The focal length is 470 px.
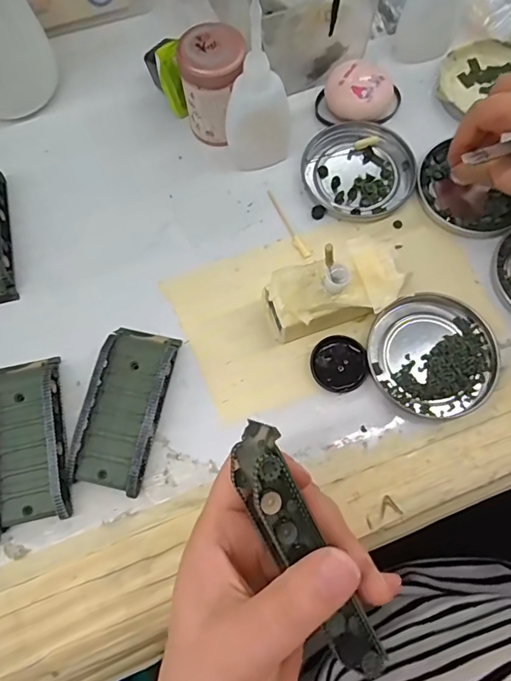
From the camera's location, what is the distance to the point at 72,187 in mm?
345

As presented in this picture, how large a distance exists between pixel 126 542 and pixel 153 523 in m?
0.017

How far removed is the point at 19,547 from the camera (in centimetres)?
27.4

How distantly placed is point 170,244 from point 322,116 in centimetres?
15.3

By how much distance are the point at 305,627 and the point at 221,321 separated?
0.639 feet

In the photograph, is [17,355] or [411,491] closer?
[411,491]

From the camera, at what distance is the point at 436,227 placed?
325 mm

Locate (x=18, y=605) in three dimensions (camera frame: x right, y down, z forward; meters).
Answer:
(-0.130, 0.146, 0.259)

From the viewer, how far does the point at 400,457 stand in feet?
0.924

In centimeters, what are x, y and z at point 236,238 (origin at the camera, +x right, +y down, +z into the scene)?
(-1.4, -7.2, 33.2)

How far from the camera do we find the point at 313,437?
0.289m

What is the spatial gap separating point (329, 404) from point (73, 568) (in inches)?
6.89

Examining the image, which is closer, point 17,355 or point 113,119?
point 17,355

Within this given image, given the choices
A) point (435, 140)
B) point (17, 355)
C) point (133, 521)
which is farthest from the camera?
point (435, 140)

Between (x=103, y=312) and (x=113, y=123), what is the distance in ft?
0.520

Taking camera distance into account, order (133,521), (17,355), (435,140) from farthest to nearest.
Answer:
(435,140), (17,355), (133,521)

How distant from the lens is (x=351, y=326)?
1.019ft

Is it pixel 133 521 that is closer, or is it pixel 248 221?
pixel 133 521

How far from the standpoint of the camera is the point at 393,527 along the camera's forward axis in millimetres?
271

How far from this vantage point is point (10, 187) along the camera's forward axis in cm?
34.4

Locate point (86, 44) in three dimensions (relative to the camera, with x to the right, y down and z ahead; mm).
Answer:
(-140, -245, 390)

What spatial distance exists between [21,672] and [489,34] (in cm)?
52.2

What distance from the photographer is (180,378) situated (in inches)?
11.85
